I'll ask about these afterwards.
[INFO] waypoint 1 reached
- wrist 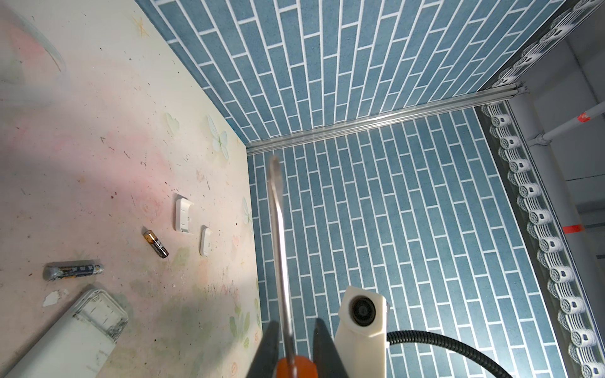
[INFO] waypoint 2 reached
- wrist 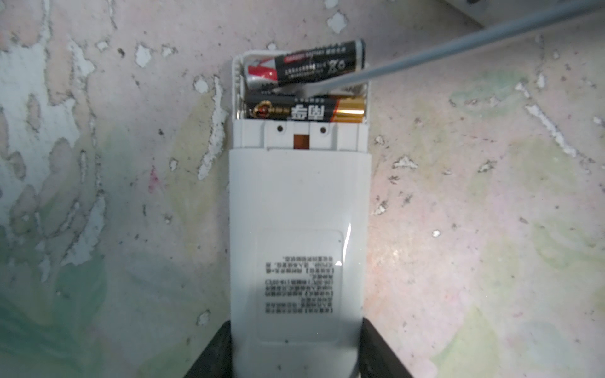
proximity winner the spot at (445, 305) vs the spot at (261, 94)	spot at (261, 94)
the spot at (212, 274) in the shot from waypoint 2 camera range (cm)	9.5
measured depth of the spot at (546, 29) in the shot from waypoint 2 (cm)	9.0
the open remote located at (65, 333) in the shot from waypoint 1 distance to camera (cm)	17.3
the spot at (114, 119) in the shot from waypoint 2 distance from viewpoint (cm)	8.8
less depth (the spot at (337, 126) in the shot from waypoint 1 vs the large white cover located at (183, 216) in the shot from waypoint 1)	large white cover located at (183, 216) in the shot from waypoint 1
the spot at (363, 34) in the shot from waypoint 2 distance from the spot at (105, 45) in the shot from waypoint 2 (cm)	10.5
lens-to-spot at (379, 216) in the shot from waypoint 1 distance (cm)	72.4
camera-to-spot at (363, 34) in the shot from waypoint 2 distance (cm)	8.8
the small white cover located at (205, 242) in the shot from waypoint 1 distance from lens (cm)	41.5
